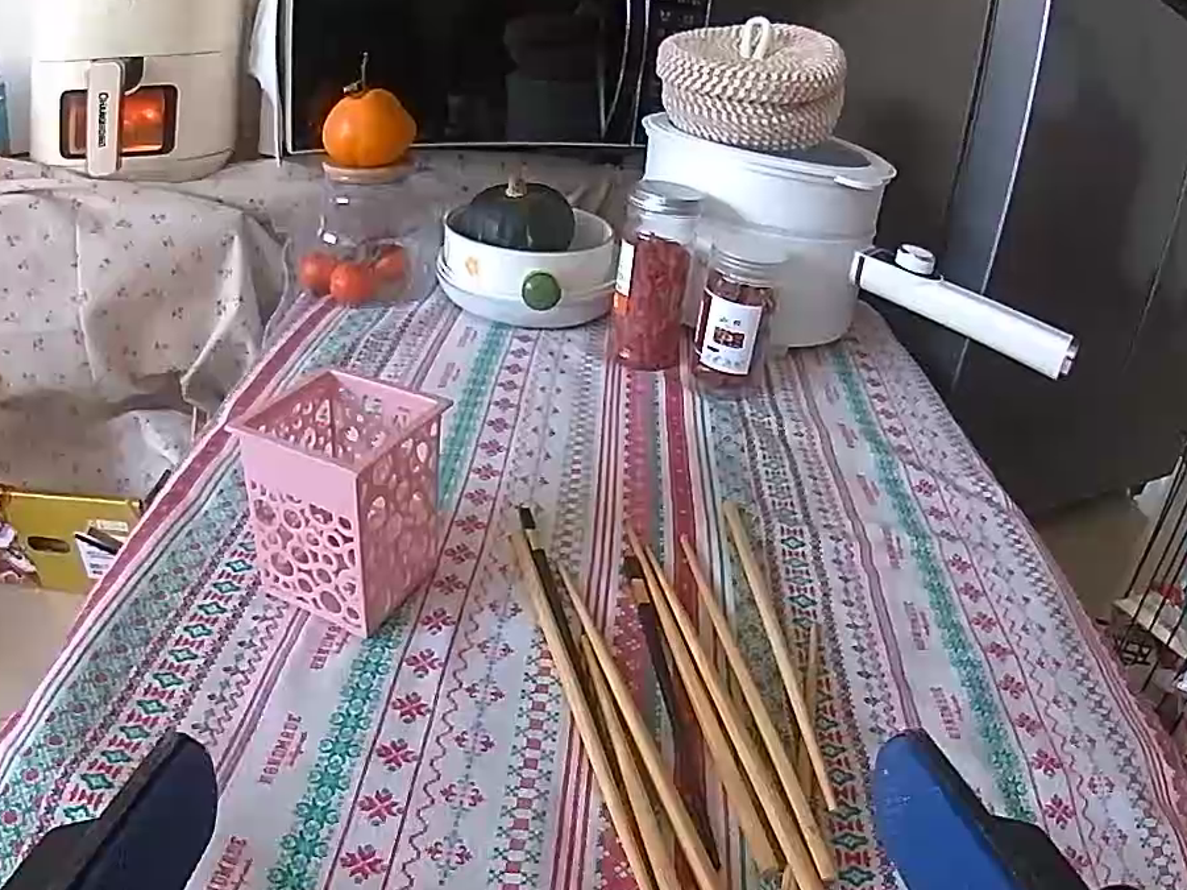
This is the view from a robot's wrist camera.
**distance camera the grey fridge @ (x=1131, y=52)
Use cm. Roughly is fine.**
The camera is 61 cm from the grey fridge @ (x=1131, y=52).

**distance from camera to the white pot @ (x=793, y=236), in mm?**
About 632 mm from the camera.

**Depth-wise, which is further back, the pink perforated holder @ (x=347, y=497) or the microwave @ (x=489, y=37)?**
Looks like the microwave.

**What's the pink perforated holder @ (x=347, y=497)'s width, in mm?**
roughly 94 mm

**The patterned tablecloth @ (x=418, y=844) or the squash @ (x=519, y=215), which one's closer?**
The nearer one is the patterned tablecloth.

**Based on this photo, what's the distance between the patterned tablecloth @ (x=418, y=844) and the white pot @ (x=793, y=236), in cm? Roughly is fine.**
Straight line: 56 cm.

